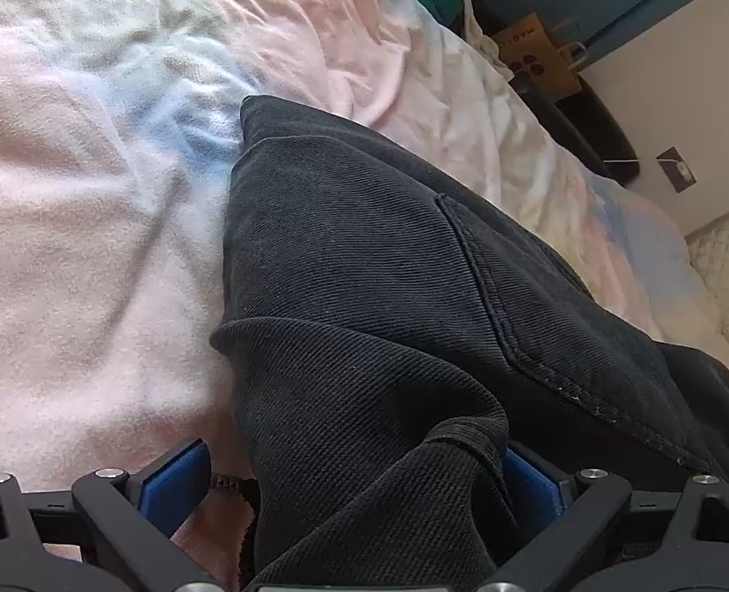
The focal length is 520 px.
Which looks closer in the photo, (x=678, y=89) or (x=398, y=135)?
(x=398, y=135)

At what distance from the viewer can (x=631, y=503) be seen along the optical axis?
8.6 cm

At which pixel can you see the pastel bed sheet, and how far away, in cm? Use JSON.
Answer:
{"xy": [1, 187], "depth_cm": 14.9}

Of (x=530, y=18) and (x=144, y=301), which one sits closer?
(x=144, y=301)

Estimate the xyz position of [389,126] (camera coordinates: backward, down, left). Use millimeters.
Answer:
(-400, -135, -20)

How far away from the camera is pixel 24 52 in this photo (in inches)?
7.04

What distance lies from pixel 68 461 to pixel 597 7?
6.535 ft

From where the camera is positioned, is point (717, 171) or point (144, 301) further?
point (717, 171)

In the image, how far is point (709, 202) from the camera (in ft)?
4.458

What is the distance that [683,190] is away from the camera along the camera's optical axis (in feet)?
4.710

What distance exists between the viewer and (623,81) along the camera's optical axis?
5.348ft

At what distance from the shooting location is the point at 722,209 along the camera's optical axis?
132.7cm

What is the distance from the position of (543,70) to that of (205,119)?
1.598m

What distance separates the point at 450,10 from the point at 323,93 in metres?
0.978

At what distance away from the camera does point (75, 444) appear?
0.439 ft

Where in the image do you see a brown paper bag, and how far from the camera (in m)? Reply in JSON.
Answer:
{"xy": [541, 55], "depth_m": 1.515}

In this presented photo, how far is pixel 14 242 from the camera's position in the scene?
14.5 centimetres

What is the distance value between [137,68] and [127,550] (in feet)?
0.828

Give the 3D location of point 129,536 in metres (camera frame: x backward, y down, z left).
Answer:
(-0.071, 0.038, 0.038)
